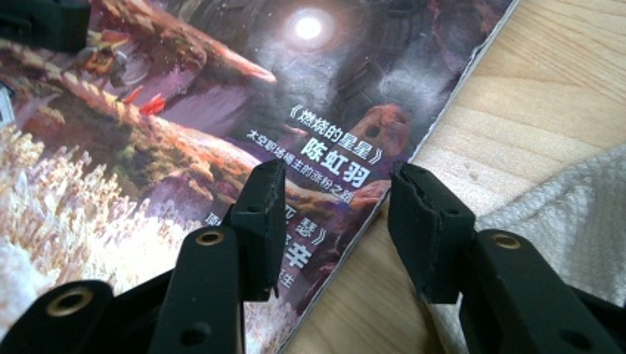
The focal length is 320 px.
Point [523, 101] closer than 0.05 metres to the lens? No.
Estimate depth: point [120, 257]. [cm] 11.8 centimetres.
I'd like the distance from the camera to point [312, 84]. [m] 0.126 metres.
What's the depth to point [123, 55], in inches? 5.6 inches.
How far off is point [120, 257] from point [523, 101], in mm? 163 millimetres.
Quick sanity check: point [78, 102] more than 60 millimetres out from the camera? Yes.
